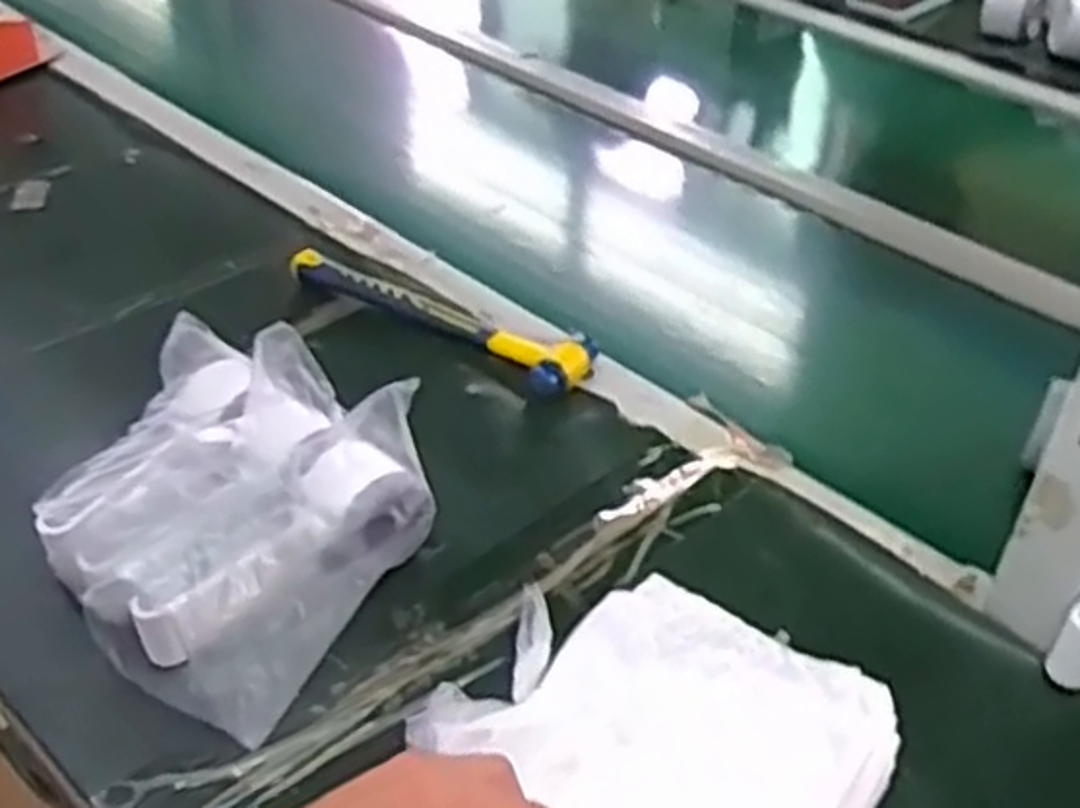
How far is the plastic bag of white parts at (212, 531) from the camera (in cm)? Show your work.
Opposite edges: (413, 378), (167, 706)
Real span across the line of sight ~ 21.9 cm
Apparent span = sqrt((413 - 167)**2 + (706 - 378)**2) = 410 px
Focal length ~ 1160 px
Distance = focal length * real span / apparent span = 1160 * 21.9 / 410 = 62.0 cm
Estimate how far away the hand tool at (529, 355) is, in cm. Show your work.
Opposite edges: (292, 271), (594, 371)
Real span across the line of sight ~ 22.2 cm
Apparent span = sqrt((594 - 292)**2 + (371 - 271)**2) = 318 px
Distance = focal length * real span / apparent span = 1160 * 22.2 / 318 = 81.0 cm
